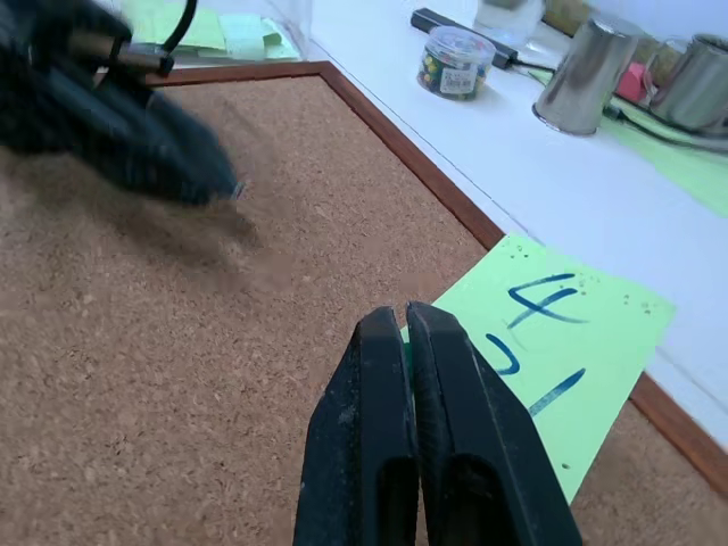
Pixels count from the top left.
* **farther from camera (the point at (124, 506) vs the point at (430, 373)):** the point at (124, 506)
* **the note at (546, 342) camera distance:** 131 mm
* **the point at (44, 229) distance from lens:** 183 mm
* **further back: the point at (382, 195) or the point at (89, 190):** the point at (382, 195)
